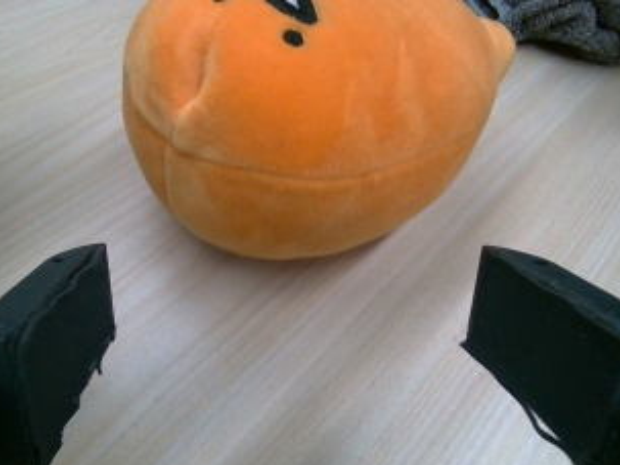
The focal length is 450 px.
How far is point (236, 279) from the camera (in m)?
0.182
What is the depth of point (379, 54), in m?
0.130
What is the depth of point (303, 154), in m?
0.126
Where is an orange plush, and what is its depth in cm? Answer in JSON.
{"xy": [307, 105], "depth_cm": 12.3}
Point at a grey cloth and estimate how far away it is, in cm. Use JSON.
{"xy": [594, 25], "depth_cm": 26.3}
